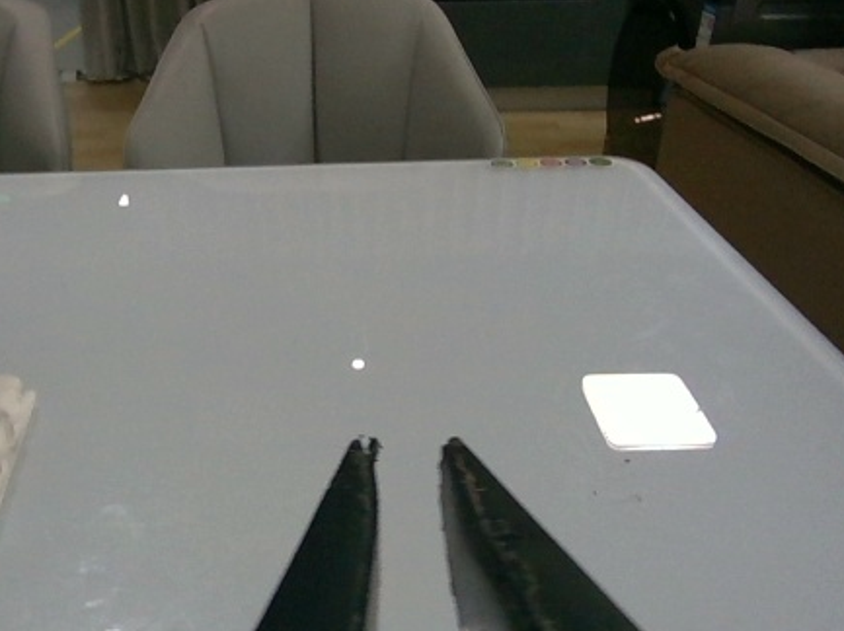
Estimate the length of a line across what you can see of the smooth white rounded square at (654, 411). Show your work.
Real size ≈ 7.2 cm
Endpoints: (591, 411), (702, 411)
Apparent size = 702 - 591 = 111 px
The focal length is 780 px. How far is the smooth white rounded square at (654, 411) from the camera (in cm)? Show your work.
Distance = focal length * real size / apparent size = 780 * 7.2 / 111 = 50.6 cm
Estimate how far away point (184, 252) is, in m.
0.72
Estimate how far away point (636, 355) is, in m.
0.56
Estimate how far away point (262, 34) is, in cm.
99.5
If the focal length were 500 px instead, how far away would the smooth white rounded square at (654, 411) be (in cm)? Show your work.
Distance = focal length * real size / apparent size = 500 * 7.2 / 111 = 32.4 cm
